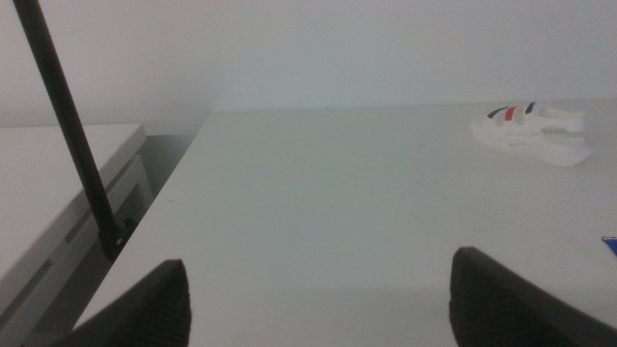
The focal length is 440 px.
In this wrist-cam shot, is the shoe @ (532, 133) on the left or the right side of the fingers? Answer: Right.
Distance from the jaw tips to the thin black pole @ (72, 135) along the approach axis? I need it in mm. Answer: 313 mm.
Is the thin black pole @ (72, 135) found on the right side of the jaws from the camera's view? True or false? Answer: False.
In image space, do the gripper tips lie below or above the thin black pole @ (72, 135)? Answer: Below.
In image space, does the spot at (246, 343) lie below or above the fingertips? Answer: Below.
